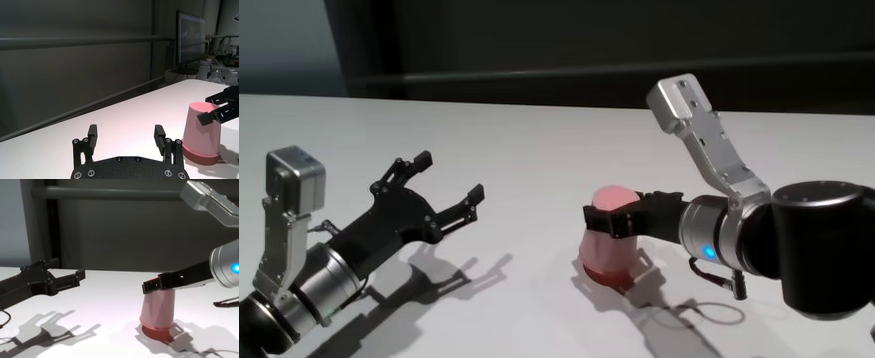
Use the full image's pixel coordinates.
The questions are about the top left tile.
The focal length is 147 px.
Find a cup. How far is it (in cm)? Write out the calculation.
Position in the image: (201, 128)
Edge pixels: (200, 164), (202, 102)
Size in the image = √((202 - 200)² + (164 - 102)²) = 62 px
True size ≈ 11.3 cm
Distance from the camera = focal length × true size / size in the image = 147 × 11.3 / 62 = 26.8 cm
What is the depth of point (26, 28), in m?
0.693
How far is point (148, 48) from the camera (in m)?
1.422
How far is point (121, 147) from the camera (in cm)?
31.8
